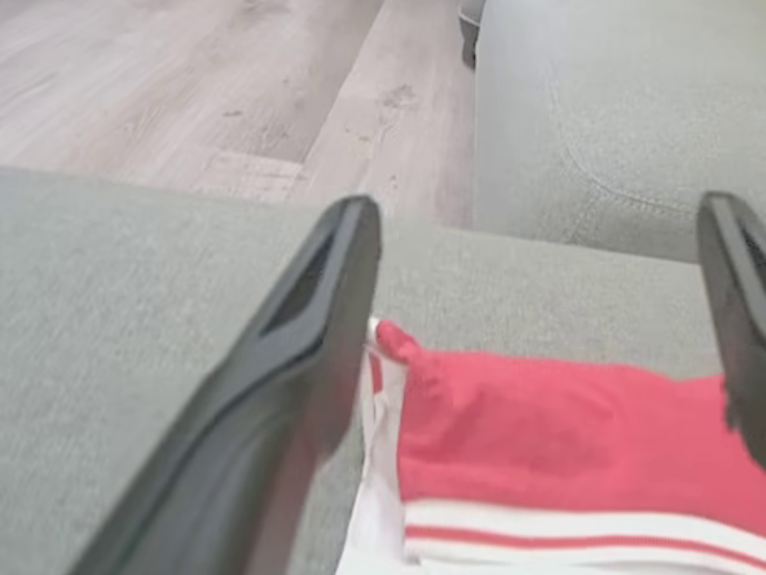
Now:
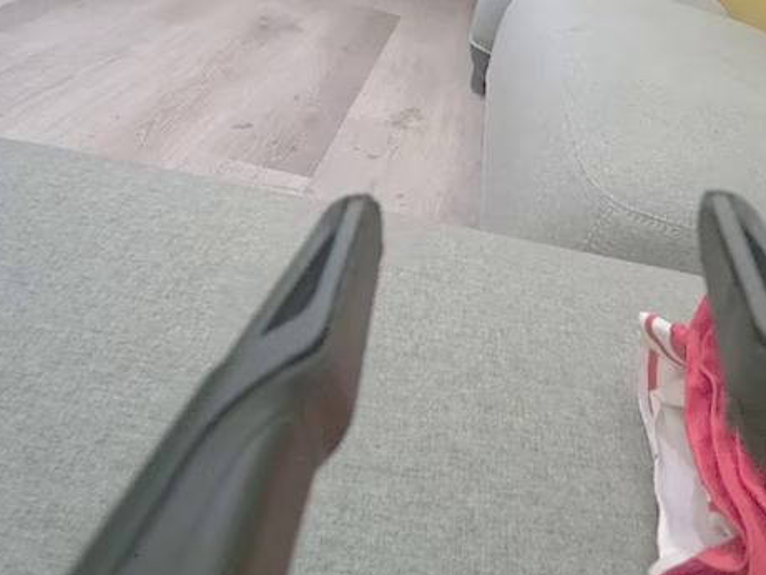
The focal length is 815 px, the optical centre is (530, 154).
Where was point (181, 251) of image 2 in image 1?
[147, 281]
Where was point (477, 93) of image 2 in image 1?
[468, 67]
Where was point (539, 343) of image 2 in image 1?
[516, 356]
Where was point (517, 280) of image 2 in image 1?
[495, 286]
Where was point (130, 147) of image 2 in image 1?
[118, 142]
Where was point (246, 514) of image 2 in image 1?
on the gripper
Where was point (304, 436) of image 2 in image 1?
on the gripper
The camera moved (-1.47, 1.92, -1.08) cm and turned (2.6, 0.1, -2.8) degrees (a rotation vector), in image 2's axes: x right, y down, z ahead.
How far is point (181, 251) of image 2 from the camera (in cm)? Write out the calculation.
Match in image 1: (147, 281)
Lens distortion: small
Without the rotation = (147, 281) rotated by (-2.6, -0.1, 2.8) degrees = (136, 300)
Disparity in y = 300 - 251 = 49 px
Pixels from centre = 300 - 154 = 146 px
Depth = (focal length × move down - pixels from centre × move ahead) / disparity = (815 × 1.92 - 146 × (-1.08)) / 49 = (1564.8 - (-157.68)) / 49 = 1722.48 / 49 = 35.2 cm
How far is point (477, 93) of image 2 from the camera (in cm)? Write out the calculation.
Match in image 1: (468, 67)
Lens distortion: small
Without the rotation = (468, 67) rotated by (-2.6, -0.1, 2.8) degrees = (470, 101)
Disparity in y = 101 - 93 = 8 px, too small to triangulate
Depth ≈ 190.3 cm
